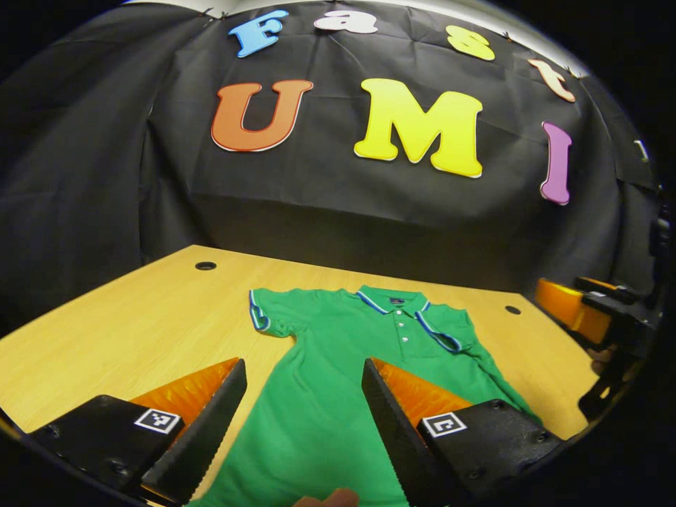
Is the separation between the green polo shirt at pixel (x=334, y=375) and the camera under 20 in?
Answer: Yep
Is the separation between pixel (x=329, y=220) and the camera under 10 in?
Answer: Nope
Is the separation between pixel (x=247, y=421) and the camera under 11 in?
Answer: Yep
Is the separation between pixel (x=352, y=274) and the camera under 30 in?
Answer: Yep
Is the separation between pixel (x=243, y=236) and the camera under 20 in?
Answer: Nope
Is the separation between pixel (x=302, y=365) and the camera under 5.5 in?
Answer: Nope
